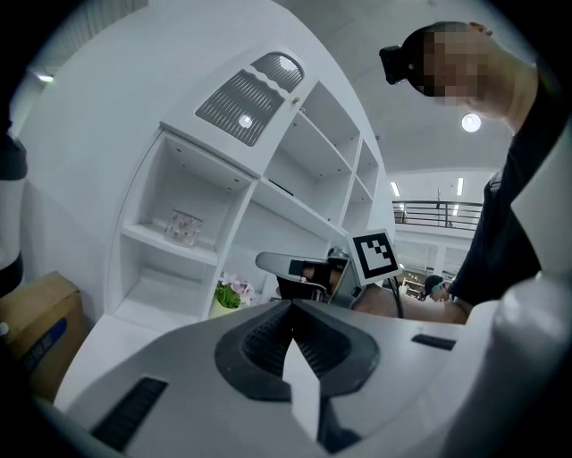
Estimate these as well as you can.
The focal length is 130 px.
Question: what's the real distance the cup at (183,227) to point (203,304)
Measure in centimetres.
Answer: about 23.1 centimeters

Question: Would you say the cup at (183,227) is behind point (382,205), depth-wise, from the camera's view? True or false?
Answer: false

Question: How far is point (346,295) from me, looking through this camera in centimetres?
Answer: about 12.9 centimeters

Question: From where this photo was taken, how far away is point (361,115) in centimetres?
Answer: about 111.0 centimeters

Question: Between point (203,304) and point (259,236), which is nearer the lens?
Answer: point (203,304)

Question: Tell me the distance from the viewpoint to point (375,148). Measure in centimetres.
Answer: about 130.6 centimeters

